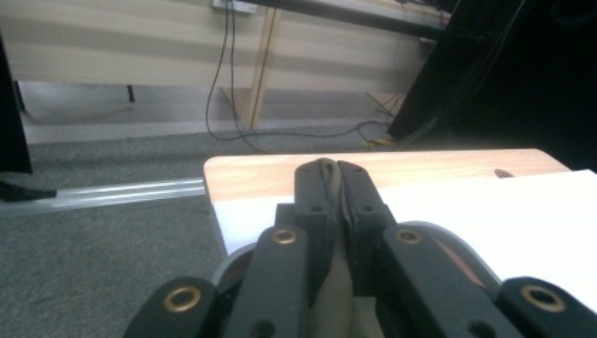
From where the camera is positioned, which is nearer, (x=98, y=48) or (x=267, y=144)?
(x=98, y=48)

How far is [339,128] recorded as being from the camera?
1883 mm

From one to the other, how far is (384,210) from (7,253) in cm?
112.8

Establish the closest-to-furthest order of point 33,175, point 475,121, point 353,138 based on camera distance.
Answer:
point 33,175 < point 475,121 < point 353,138

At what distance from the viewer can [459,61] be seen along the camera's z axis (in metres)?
1.415

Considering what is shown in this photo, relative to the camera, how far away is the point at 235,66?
1352mm

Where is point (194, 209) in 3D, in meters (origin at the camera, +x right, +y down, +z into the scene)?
(-0.379, 0.147, 1.118)

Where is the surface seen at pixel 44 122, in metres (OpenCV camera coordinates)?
(-1.035, -0.188, 1.249)

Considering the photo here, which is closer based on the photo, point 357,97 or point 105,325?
point 105,325

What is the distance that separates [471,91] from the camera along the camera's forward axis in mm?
1468

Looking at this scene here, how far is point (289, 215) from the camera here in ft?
0.288

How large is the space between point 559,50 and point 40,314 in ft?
6.391

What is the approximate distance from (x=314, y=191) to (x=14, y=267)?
3.528 feet

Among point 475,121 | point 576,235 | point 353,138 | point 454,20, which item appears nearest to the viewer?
point 576,235

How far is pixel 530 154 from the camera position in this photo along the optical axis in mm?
704

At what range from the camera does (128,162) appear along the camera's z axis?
1.211 meters

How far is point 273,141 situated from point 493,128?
1.070 metres

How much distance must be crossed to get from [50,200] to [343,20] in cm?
110.7

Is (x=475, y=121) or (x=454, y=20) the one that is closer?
(x=454, y=20)

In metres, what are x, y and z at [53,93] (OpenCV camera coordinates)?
(-1.116, -0.346, 1.394)

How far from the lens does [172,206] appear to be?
110.3cm

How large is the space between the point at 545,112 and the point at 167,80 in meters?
1.579

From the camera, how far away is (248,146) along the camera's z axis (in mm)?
1497
